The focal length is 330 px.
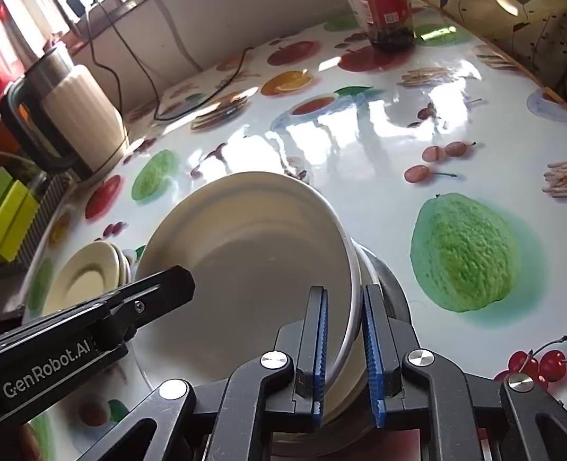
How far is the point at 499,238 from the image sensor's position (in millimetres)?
179

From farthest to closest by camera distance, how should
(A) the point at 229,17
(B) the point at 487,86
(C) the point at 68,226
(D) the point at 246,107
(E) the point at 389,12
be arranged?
1. (A) the point at 229,17
2. (C) the point at 68,226
3. (D) the point at 246,107
4. (E) the point at 389,12
5. (B) the point at 487,86

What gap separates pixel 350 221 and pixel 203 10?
1.820 ft

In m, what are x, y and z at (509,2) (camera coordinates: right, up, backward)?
(0.325, 0.345, -0.309)

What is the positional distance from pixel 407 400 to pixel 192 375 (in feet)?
0.375

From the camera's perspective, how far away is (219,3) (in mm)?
515

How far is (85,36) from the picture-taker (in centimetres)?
52.9

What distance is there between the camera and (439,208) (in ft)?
0.696

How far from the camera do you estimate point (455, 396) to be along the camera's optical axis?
0.192ft

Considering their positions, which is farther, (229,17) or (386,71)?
(229,17)

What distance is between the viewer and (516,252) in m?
0.169

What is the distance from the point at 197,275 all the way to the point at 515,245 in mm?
193

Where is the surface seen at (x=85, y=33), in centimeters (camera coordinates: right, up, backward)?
(-46.3, 41.1, -52.5)

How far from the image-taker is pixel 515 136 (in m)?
0.213

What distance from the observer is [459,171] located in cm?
22.1

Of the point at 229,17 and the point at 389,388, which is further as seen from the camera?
the point at 229,17

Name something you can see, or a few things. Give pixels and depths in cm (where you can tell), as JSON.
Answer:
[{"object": "grey metal bowl", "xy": [386, 290]}, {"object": "white bowl", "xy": [243, 253], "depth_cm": 16.2}]

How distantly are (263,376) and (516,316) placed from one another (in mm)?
158
